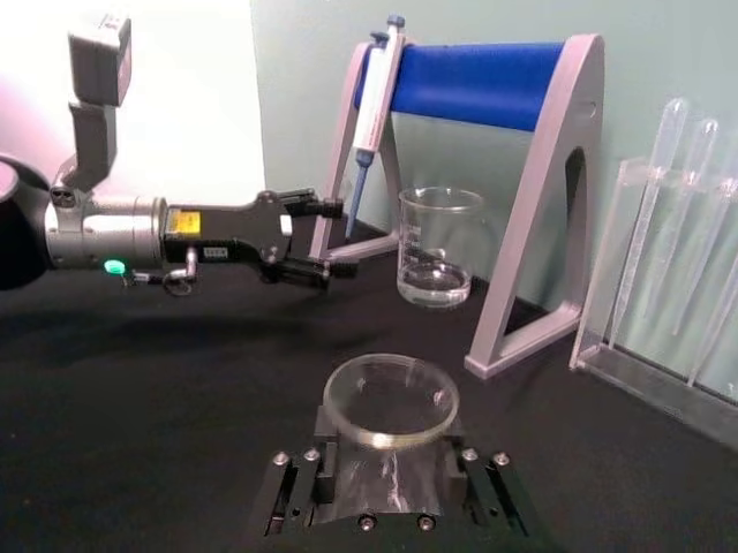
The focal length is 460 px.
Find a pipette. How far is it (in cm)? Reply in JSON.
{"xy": [677, 108], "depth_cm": 31.3}
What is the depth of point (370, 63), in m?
0.48
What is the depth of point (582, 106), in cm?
34.2
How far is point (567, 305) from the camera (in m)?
0.48
